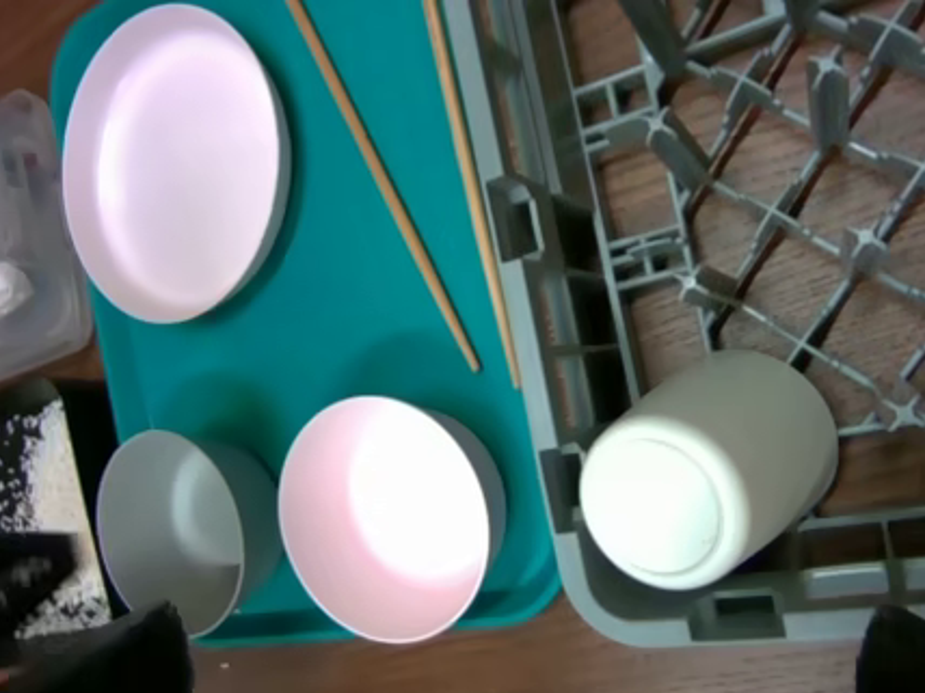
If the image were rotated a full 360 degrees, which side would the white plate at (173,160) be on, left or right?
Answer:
Left
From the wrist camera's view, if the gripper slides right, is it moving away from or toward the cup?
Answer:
Toward
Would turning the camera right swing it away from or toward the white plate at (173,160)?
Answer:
Away from
